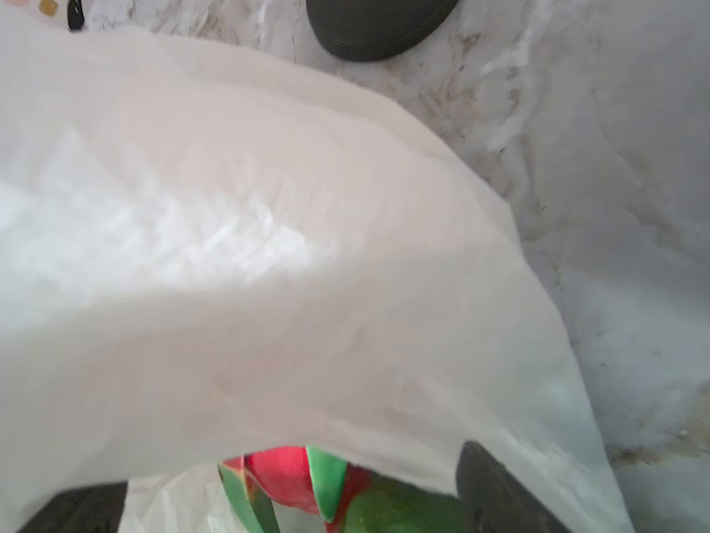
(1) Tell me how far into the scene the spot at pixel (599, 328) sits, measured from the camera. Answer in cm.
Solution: 21.0 centimeters
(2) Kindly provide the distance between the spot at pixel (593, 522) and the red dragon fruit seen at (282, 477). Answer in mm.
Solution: 138 millimeters
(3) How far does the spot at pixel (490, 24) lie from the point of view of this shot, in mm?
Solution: 243 millimeters
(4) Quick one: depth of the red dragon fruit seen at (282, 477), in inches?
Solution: 6.6 inches
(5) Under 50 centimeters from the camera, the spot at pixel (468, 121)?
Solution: Yes
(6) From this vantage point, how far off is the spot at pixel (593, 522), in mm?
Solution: 192 millimeters
